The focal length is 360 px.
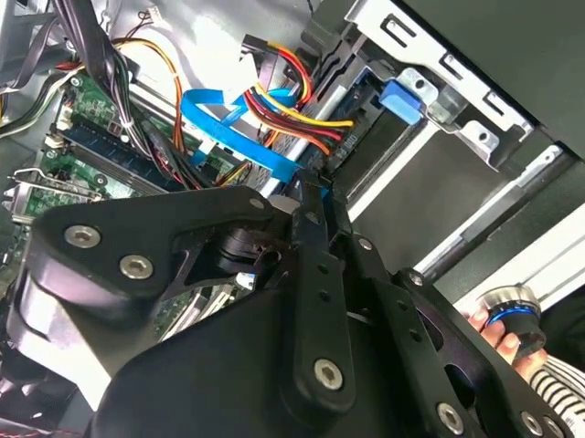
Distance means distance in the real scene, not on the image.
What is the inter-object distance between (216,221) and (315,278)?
30 mm

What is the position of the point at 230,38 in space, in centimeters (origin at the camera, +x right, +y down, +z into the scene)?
(-4.5, -13.6, 27.3)

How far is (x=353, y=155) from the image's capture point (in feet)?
0.525

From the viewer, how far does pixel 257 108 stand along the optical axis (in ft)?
0.505

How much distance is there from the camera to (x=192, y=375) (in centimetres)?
5.9

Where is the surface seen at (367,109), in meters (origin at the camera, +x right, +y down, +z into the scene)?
(0.032, -0.044, 0.148)

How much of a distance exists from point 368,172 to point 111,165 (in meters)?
0.217

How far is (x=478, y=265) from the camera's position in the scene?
16.4 cm

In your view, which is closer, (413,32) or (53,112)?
(413,32)

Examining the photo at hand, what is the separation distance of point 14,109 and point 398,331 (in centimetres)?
34.6

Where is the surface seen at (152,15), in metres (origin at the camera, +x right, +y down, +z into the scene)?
(-0.101, -0.147, 0.261)

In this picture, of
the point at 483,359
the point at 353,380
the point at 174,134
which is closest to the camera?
the point at 353,380

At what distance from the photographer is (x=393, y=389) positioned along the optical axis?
74 mm

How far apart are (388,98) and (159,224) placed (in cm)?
9.7

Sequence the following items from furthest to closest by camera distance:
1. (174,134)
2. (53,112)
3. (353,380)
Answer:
(53,112), (174,134), (353,380)

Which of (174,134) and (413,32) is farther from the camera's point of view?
(174,134)

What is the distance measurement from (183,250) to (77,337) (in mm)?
31

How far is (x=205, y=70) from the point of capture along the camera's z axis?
0.935 ft

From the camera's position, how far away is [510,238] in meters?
0.155

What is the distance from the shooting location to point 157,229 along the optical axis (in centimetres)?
8.1

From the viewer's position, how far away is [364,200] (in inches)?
6.64

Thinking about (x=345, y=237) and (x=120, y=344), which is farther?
(x=345, y=237)

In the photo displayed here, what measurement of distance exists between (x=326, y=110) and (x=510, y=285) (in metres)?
0.361
